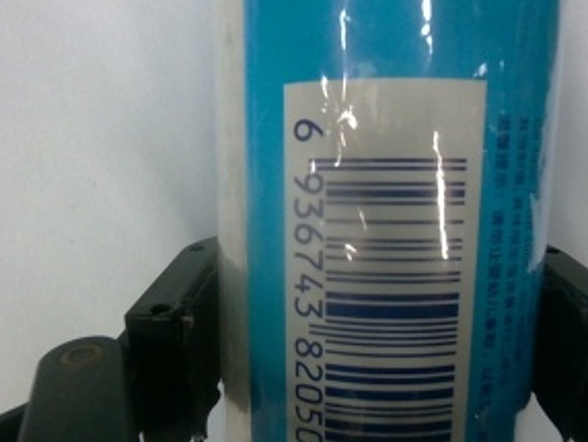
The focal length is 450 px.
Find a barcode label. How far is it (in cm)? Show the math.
Location: (385, 136)
Endpoints: (286, 285), (473, 285)
Apparent span = 473 - 286 = 187 px
Physical span ≈ 2.5 cm
Depth = focal length × physical span / apparent span = 450 × 2.5 / 187 = 6.0 cm
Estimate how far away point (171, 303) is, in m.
0.069
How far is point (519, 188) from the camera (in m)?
0.061
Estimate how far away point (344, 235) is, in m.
0.058
